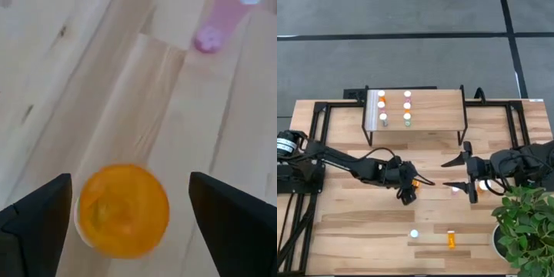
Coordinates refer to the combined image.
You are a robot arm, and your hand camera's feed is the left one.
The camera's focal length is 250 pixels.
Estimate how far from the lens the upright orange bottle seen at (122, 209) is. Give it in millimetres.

approximately 108 mm

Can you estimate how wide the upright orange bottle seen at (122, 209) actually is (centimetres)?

approximately 4.1 cm

